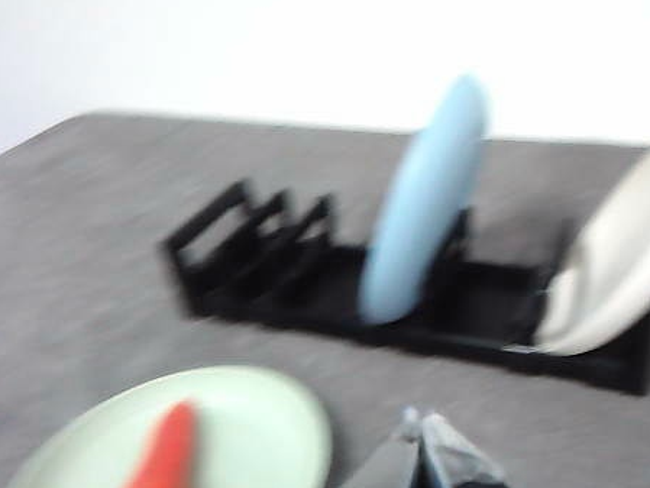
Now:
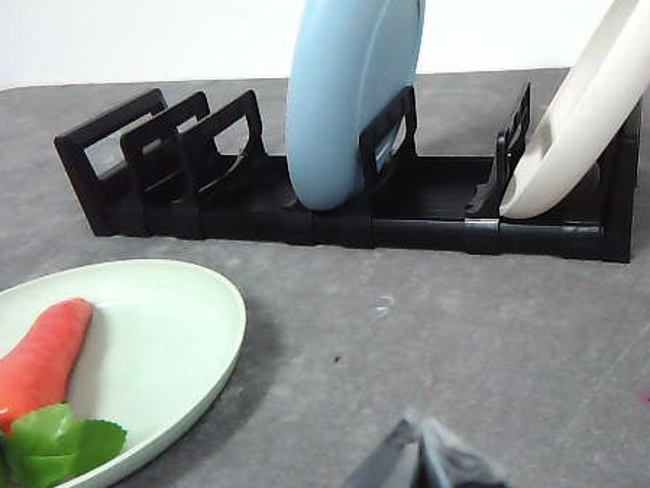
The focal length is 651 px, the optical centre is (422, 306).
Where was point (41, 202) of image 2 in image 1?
[134, 270]
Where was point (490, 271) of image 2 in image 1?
[525, 394]
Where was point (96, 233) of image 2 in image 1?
[186, 315]
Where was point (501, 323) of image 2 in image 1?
[533, 454]
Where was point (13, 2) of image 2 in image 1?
[93, 44]
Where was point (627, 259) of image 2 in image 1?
[642, 394]
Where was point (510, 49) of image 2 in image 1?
[554, 123]
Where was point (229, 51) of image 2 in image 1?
[292, 103]
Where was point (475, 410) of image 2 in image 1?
out of view
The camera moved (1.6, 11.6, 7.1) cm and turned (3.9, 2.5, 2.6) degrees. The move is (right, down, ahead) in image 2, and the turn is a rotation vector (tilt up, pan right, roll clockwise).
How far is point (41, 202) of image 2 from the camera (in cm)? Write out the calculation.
Match in image 1: (134, 270)
Lens distortion: small
With the camera's turn undone = (134, 270) rotated by (-3.9, -2.5, -2.6) degrees = (99, 328)
Parallax in y = 328 - 202 = 126 px
Pixels from centre = 328 - 306 = 22 px
Depth = (focal length * move down - pixels from centre * move ahead) / parallax = (651 * 11.6 - 22 * 7.1) / 126 = (7551.6 - 156.2) / 126 = 7395.4 / 126 = 58.7 cm
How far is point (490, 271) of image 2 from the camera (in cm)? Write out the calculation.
Match in image 1: (525, 394)
Lens distortion: small
With the camera's turn undone = (525, 394) rotated by (-3.9, -2.5, -2.6) degrees = (502, 435)
Parallax in y = 435 - 271 = 164 px
Pixels from centre = 435 - 306 = 129 px
Depth = (focal length * move down - pixels from centre * move ahead) / parallax = (651 * 11.6 - 129 * 7.1) / 164 = (7551.6 - 915.9) / 164 = 6635.7 / 164 = 40.5 cm
